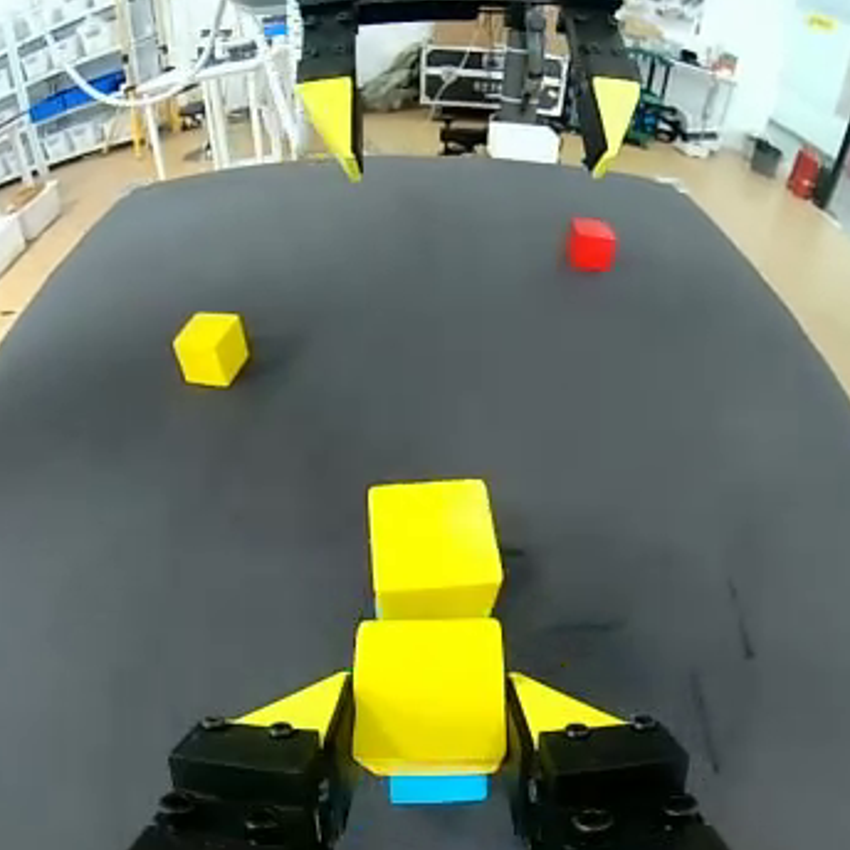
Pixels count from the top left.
For a vector drawn from the red cube located at (594, 243) to the yellow cube located at (436, 547) in image coordinates, does its horizontal component point left or right? Answer: left
If the yellow cube located at (436, 547) were nudged slightly to the left from the camera's view, would the yellow cube located at (436, 547) and the red cube located at (594, 243) end up further apart or closer together? Answer: further apart
Would the yellow cube located at (436, 547) take up more of the picture if it were relocated to the red cube located at (594, 243)'s position? Answer: no
